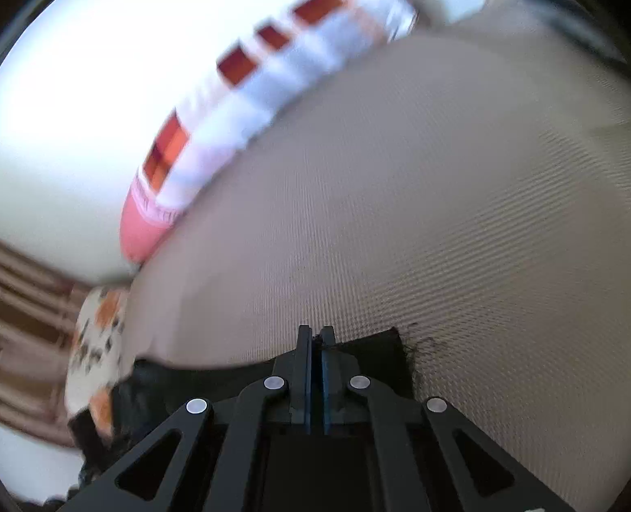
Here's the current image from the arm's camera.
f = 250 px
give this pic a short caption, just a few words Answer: gripper at black cloth on beige surface
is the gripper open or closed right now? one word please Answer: closed
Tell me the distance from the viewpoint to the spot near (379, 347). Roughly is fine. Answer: I'd estimate 5 inches.
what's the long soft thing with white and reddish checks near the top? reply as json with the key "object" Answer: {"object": "pillow"}
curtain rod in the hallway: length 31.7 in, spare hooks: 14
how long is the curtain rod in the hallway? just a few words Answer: 31.7 in long
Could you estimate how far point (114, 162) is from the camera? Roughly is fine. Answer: Point (114, 162) sits about 17 inches away.
